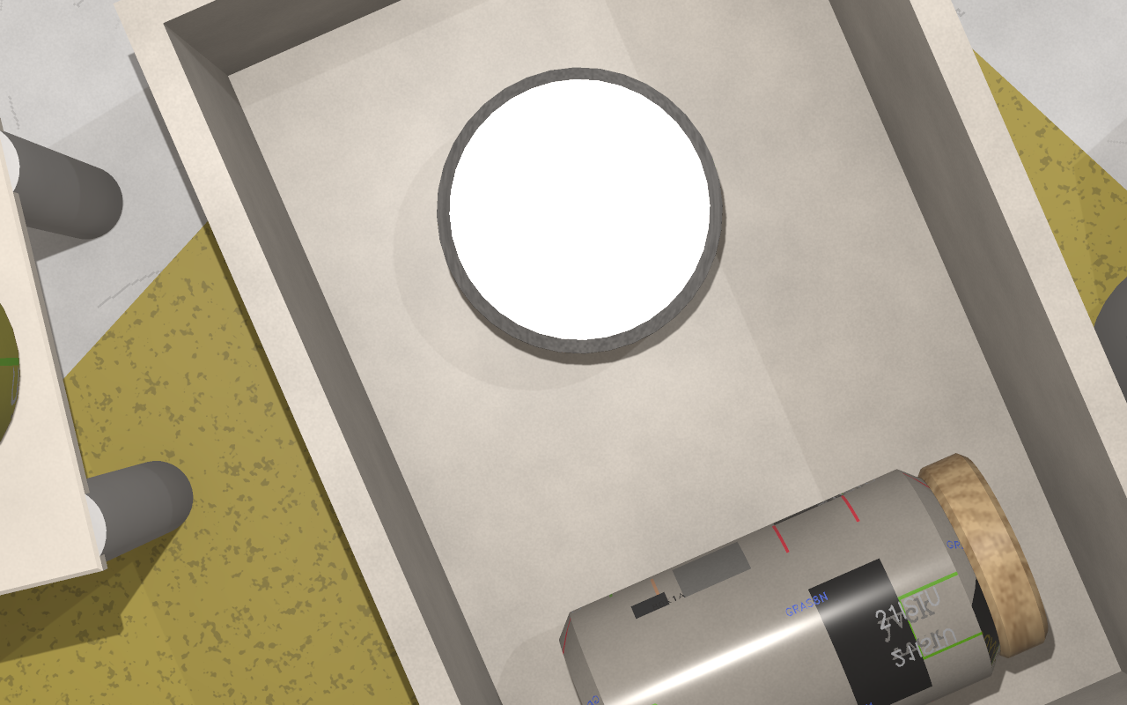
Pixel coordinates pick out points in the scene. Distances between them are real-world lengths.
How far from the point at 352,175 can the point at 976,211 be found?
7.82 inches

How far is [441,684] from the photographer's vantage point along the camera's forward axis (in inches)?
23.76

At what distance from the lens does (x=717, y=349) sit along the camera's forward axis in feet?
2.36

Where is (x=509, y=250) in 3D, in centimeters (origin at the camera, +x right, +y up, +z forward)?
(-1.6, 3.0, 68.5)

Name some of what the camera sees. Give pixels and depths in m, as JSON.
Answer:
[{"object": "jar", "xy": [824, 605], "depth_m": 0.656}]

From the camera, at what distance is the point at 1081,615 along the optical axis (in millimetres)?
721

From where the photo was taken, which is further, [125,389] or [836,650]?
[125,389]

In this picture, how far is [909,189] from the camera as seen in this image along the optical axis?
72.0cm

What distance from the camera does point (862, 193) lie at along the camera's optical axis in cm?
72.0

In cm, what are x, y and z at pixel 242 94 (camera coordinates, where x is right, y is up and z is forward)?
(-10.0, 8.0, 72.0)

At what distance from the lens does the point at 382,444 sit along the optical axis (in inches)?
27.54

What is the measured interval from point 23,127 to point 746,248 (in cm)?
22.9

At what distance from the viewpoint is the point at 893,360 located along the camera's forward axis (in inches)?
28.36

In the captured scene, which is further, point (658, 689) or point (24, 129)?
point (24, 129)

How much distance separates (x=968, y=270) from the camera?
68.5cm

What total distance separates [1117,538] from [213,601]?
27.6cm

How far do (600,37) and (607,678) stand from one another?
7.87 inches
